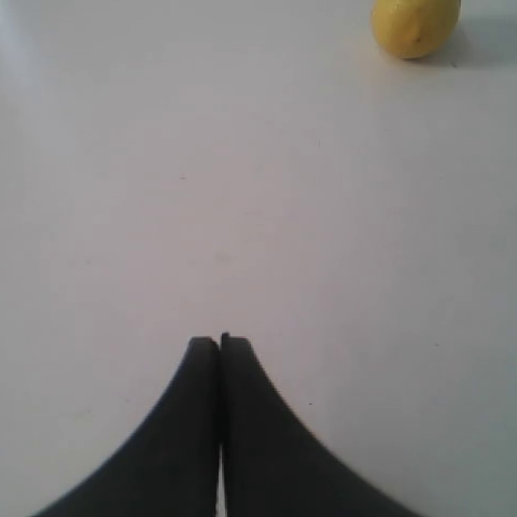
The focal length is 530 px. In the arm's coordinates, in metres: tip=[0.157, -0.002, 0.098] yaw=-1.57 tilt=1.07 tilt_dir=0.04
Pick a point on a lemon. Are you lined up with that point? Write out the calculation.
Lemon: at (417, 24)
Where the gripper would land if lowered straight down: (234, 502)
Error right in the picture ≈ 0.125 m
Error up in the picture ≈ 0.268 m
Picture right, in the arm's axes = (cos(yaw), sin(yaw)) = (cos(-1.57), sin(-1.57)) = (0.001, -1.000)
Picture up, in the arm's axes = (-sin(yaw), cos(yaw)) = (1.000, 0.001)
Move = error right * picture right + error up * picture up = 0.125 * (0.001, -1.000) + 0.268 * (1.000, 0.001) = (0.268, -0.125) m
Goal = tip + move = (0.157, -0.002) + (0.268, -0.125) = (0.425, -0.127) m
Length of the move = sqrt(0.268^2 + (-0.125)^2) = 0.296 m
Lined up (within 0.02 m)? 0.296 >= 0.02, so no
